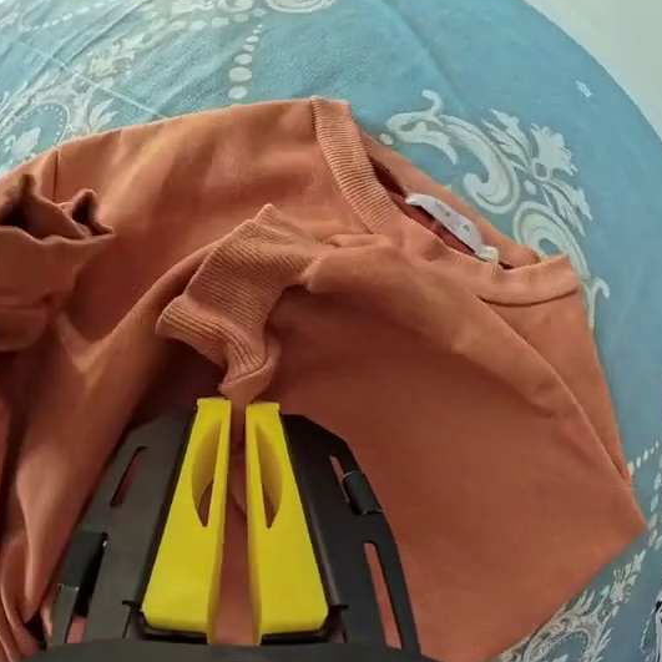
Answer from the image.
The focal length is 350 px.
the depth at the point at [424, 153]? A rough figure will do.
Maybe 33 centimeters.

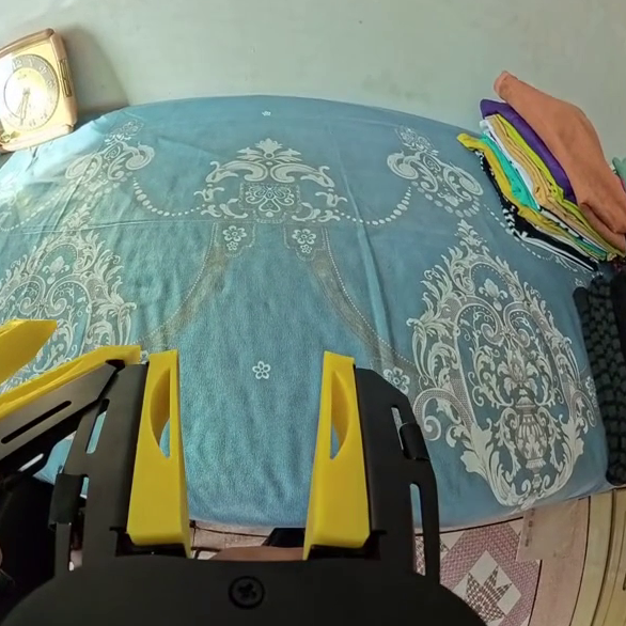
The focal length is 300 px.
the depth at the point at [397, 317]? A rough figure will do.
Maybe 52 centimeters.

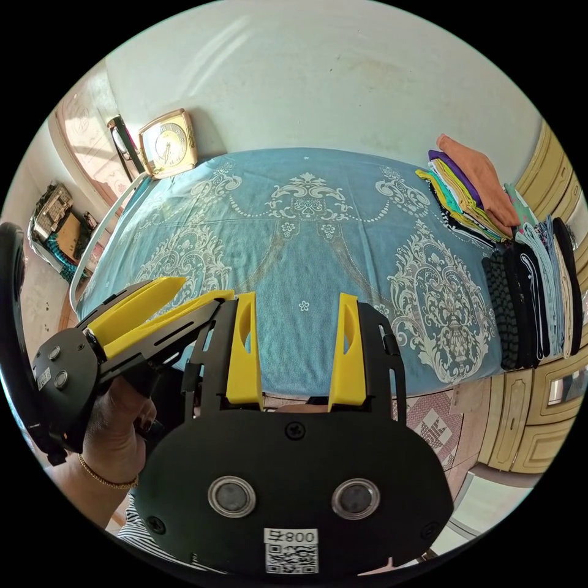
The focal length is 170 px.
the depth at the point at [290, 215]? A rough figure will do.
Maybe 58 centimeters.

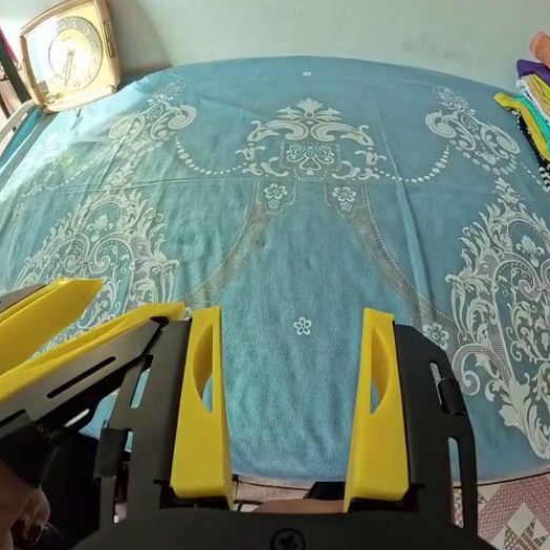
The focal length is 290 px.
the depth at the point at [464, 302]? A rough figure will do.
Maybe 43 centimeters.

